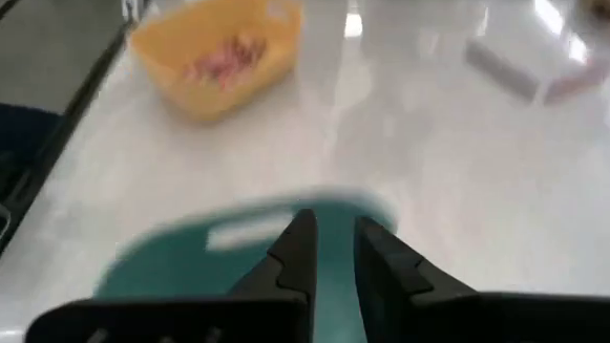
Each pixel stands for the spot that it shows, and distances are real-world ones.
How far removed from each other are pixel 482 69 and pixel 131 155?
37.1 cm

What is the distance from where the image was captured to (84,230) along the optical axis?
0.25 meters

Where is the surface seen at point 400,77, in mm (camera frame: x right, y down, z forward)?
(102, -102, 365)

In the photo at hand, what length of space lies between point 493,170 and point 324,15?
281mm

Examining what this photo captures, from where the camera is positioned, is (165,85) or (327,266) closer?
(327,266)

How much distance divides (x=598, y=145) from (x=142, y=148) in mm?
416

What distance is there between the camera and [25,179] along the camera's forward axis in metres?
0.27

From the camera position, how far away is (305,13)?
1.424 ft

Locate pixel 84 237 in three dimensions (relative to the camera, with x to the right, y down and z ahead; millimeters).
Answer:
(-164, 49, 248)

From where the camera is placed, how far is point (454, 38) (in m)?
0.41

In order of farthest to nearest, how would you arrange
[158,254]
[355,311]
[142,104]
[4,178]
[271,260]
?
[142,104] > [4,178] > [355,311] > [158,254] > [271,260]

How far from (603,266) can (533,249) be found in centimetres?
4.6

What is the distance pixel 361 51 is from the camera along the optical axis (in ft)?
1.28

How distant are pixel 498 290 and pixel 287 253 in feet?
0.73

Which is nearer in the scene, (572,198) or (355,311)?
(355,311)

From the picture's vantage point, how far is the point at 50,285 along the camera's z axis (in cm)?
22.6

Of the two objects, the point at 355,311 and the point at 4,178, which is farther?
the point at 4,178

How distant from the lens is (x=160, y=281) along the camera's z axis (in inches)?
6.92

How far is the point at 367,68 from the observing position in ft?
1.22

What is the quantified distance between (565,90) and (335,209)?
1.075 ft

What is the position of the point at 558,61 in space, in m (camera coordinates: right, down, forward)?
(0.287, -0.125, 0.385)

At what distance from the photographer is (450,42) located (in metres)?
0.40

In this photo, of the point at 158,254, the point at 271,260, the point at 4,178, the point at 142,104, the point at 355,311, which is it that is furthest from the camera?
the point at 142,104
